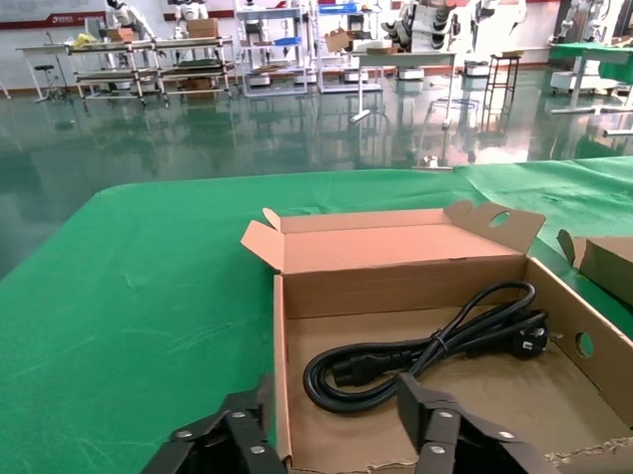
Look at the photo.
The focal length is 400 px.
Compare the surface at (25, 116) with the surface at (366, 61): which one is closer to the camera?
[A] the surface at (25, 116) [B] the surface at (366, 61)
[B]
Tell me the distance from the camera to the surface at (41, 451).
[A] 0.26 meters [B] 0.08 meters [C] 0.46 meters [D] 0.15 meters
[A]
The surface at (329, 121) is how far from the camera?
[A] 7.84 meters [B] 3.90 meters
[B]
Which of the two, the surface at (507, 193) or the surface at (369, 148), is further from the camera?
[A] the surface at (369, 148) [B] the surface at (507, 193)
[A]
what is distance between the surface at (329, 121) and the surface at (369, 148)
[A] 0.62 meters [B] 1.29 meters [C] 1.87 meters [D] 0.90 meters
[D]
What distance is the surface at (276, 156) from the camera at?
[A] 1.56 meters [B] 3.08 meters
[B]
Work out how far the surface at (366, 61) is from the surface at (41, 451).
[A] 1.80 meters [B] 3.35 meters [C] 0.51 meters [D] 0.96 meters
[B]
